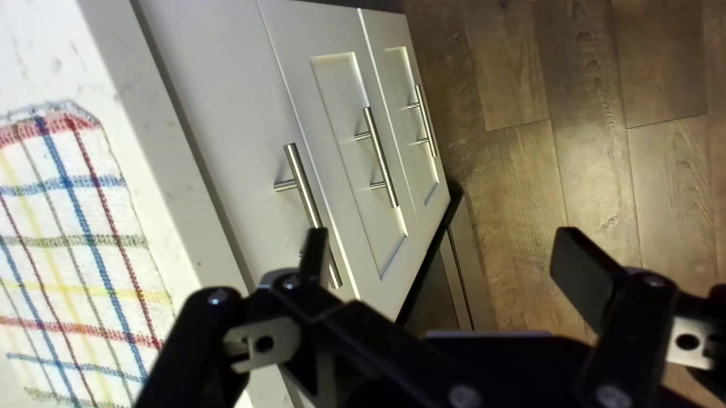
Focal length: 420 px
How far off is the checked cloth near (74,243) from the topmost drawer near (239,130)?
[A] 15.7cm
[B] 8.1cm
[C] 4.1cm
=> A
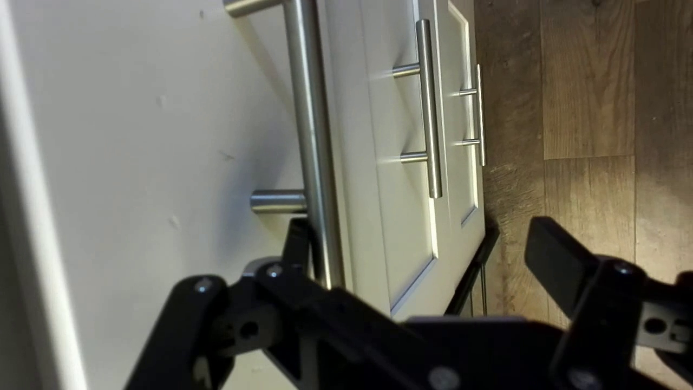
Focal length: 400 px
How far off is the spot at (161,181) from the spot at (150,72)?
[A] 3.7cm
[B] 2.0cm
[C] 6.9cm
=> A
